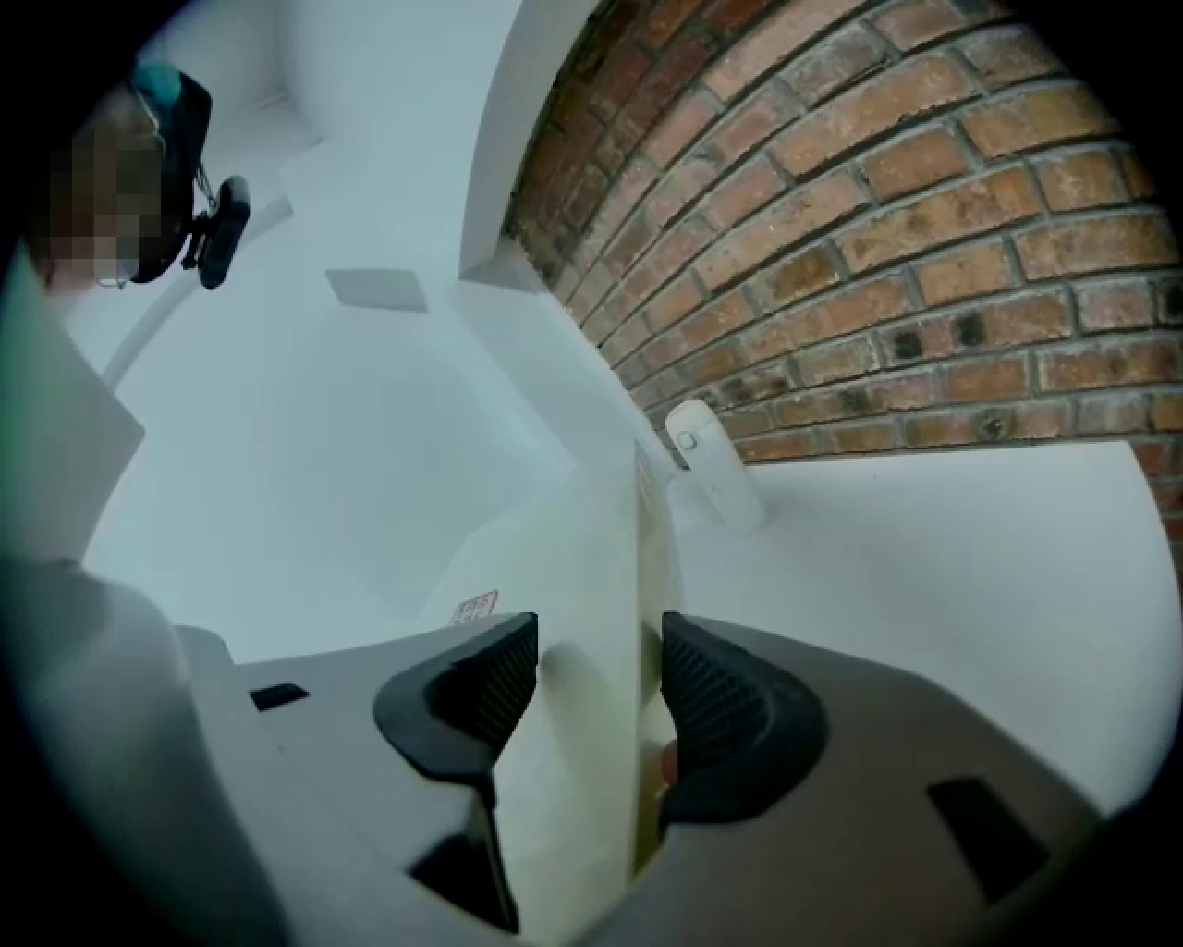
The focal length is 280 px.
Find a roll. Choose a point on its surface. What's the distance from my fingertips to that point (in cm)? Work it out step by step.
Where the fingertips would meet: pixel (577, 603), depth ≈ 10.7 cm
Roll: pixel (712, 463), depth ≈ 34.5 cm
Ahead = object depth − fingertip depth = 34.5 − 10.7 = 23.8 cm
Right of the fingertips ≈ 15.9 cm
Down from the fingertips ≈ -6.5 cm
Straight-line distance = √(ahead² + right² + down²) = √(23.8² + 15.9² + (-6.5)²) = 29.4 cm
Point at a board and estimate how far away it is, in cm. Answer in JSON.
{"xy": [581, 574], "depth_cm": 13.9}
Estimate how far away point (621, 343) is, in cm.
55.6
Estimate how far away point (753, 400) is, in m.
0.429
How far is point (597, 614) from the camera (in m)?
0.119
